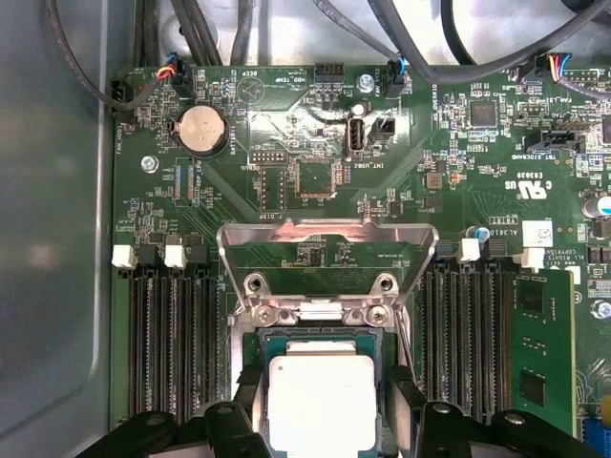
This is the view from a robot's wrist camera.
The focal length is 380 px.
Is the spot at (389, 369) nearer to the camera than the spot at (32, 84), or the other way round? The spot at (32, 84)
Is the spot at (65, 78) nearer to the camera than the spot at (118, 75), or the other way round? The spot at (65, 78)
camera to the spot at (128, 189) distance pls 16.4 centimeters
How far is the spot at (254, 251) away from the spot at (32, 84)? 9.6 centimeters
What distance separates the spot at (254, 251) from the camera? 16.2 centimeters
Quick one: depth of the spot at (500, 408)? 15.5 centimeters
